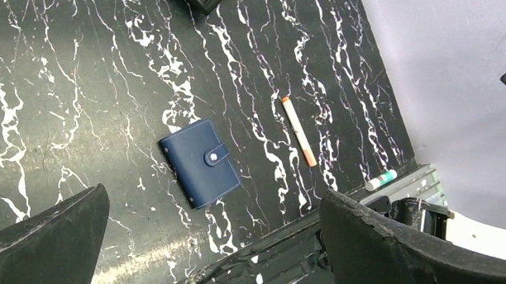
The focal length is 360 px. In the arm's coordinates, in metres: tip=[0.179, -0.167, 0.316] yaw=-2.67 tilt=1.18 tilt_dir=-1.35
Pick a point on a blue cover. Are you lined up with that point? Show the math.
Blue cover: pixel (195, 149)
Going straight down, the gripper lands at: (75, 219)
Error right in the picture ≈ 0.139 m
Error up in the picture ≈ 0.094 m
Picture right, in the arm's axes = (cos(yaw), sin(yaw)) = (cos(-2.67), sin(-2.67)) = (-0.891, -0.454)
Picture up, in the arm's axes = (-sin(yaw), cos(yaw)) = (0.454, -0.891)
Move = error right * picture right + error up * picture up = 0.139 * (-0.891, -0.454) + 0.094 * (0.454, -0.891) = (-0.081, -0.147) m
Goal = tip + move = (0.179, -0.167) + (-0.081, -0.147) = (0.098, -0.314) m
Distance to move = sqrt((-0.081)^2 + (-0.147)^2) = 0.168 m
Lined up (within 0.02 m)? 0.168 >= 0.02, so no
